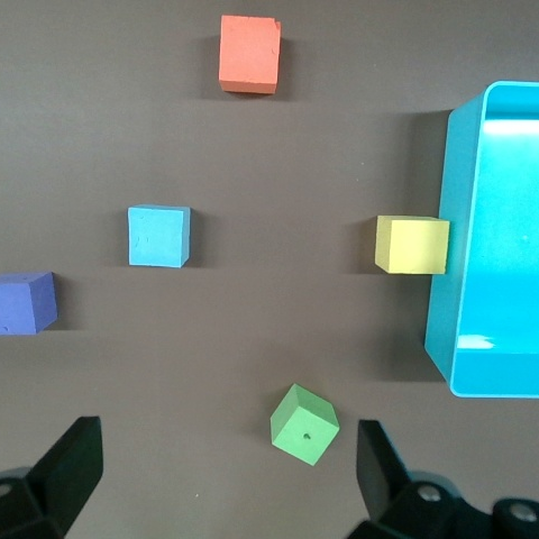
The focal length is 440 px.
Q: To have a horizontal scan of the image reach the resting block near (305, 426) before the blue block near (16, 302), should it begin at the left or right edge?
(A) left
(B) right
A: B
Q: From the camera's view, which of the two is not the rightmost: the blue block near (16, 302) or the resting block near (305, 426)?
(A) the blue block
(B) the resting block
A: A
